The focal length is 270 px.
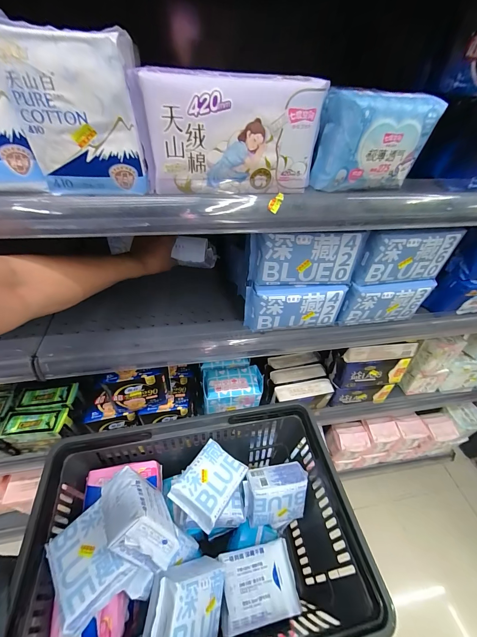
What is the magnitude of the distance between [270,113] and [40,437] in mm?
702

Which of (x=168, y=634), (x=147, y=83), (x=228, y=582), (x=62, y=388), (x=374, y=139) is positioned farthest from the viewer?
(x=62, y=388)

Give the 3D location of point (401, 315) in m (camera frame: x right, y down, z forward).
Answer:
(0.303, -0.005, 0.501)

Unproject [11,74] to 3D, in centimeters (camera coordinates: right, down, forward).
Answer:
(-17.9, -19.2, 21.3)

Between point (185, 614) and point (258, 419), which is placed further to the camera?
point (258, 419)

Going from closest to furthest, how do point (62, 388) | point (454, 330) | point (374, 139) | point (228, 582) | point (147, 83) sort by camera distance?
point (147, 83), point (374, 139), point (228, 582), point (454, 330), point (62, 388)

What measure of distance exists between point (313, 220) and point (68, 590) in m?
0.552

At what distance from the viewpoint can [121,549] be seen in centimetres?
33.8

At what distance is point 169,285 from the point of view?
0.578 m

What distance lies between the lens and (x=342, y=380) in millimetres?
660

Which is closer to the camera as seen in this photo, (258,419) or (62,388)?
(258,419)

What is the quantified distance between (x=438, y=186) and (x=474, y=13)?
182 millimetres

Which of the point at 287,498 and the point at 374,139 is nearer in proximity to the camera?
the point at 374,139

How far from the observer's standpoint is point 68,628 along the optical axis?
322 millimetres

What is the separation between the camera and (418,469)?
3.613 ft

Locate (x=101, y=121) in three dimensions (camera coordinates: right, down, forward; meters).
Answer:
(-0.124, -0.177, 0.243)

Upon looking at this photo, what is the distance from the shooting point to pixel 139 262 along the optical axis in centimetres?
44.8

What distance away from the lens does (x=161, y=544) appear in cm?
36.5

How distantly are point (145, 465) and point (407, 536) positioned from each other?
1053mm

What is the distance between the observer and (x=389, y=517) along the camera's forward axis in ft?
3.322

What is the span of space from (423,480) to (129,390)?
3.948 feet

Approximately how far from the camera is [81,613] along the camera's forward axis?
1.080 ft

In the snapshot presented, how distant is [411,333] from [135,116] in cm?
55.9
